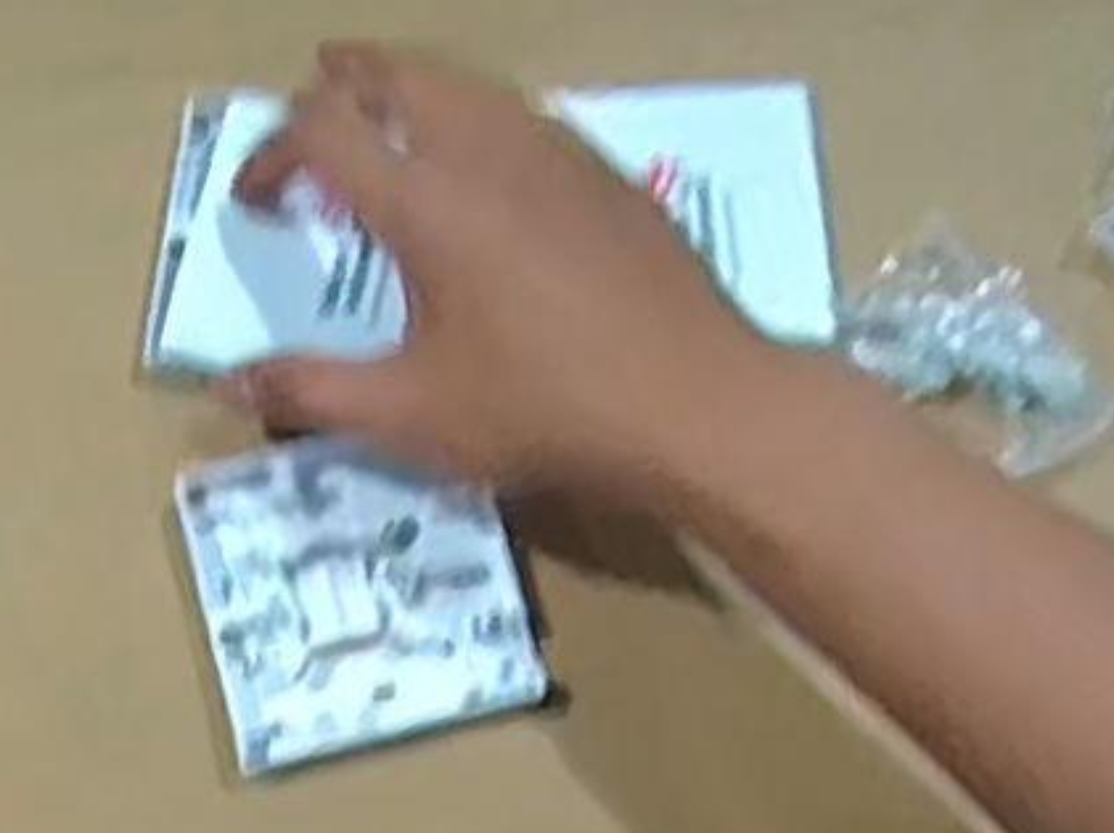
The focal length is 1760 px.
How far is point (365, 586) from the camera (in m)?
0.490
